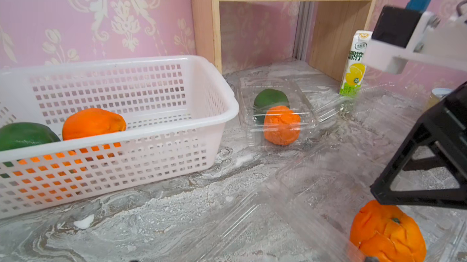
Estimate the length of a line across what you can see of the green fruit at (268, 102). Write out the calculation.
Physical size ~ 7.1 cm
Edge pixels: (254, 112), (284, 93)
Apparent size = sqrt((284 - 254)**2 + (112 - 93)**2) = 36 px
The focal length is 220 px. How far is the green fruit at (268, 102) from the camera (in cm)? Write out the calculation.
Distance = focal length * physical size / apparent size = 220 * 7.1 / 36 = 43.4 cm
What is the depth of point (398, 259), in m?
0.196
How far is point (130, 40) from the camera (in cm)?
51.2
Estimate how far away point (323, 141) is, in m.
0.425
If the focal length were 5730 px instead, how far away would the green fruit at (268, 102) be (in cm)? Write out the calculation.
Distance = focal length * physical size / apparent size = 5730 * 7.1 / 36 = 1130.1 cm
